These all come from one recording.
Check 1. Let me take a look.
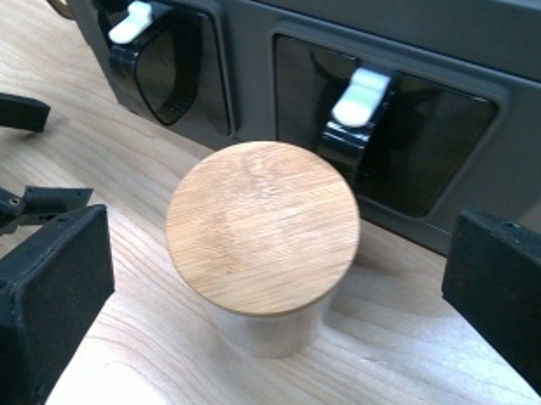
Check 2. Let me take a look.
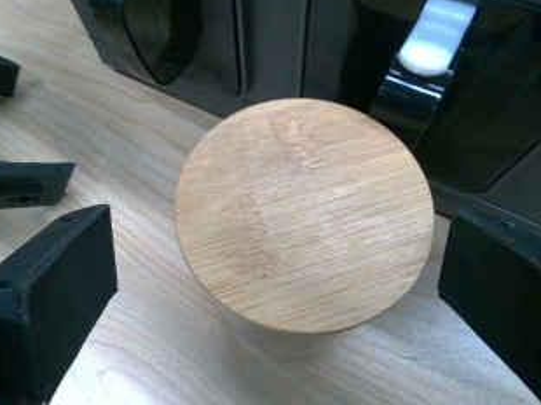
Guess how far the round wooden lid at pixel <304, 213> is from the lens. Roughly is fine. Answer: roughly 10 centimetres
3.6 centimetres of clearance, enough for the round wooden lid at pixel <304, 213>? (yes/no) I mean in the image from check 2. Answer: no
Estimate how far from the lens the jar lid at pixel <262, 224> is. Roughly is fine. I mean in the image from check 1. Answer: roughly 13 centimetres
